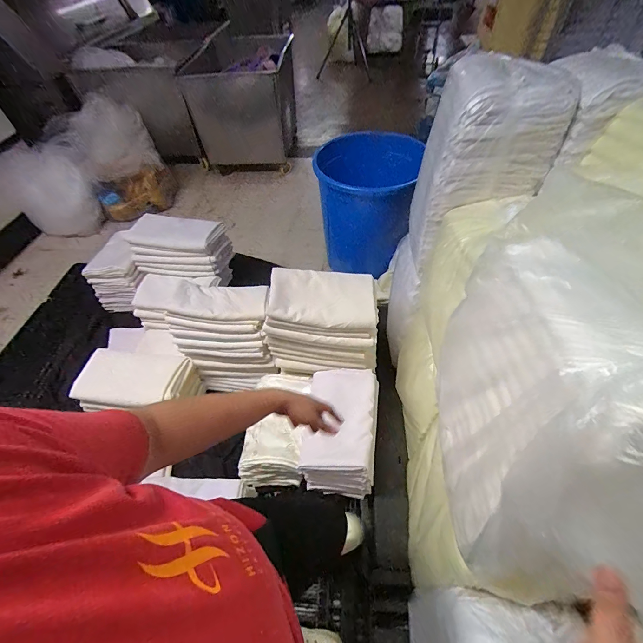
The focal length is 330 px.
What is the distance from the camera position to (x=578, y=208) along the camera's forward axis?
55.6 cm

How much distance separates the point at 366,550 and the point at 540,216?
1.221 meters

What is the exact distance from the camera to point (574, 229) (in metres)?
0.545

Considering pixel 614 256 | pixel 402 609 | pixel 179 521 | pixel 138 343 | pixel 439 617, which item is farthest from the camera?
pixel 138 343

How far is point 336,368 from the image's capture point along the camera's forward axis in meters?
1.346

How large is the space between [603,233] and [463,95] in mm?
586

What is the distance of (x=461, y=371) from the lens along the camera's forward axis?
2.363ft

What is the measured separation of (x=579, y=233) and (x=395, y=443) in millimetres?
1073

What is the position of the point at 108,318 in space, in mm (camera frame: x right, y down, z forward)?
(-1223, -20, 1894)

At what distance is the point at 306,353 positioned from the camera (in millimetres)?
1299

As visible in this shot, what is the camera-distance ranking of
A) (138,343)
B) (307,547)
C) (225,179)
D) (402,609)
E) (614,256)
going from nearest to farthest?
(614,256), (402,609), (307,547), (138,343), (225,179)

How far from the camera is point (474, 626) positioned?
0.717 m

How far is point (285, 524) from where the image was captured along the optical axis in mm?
1259

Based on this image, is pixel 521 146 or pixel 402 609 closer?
pixel 521 146

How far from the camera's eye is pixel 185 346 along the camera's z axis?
4.651 feet

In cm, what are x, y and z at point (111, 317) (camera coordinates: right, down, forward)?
(-120.0, -2.5, 188.9)

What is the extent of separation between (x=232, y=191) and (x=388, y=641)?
278.9cm

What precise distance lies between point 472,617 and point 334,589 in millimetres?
585

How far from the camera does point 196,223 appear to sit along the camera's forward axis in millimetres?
1689

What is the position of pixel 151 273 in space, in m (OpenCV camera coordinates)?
(-0.935, -0.264, 1.817)

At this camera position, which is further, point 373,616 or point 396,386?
point 396,386

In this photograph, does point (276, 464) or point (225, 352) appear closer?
point (276, 464)

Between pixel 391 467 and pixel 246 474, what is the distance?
57.4 centimetres
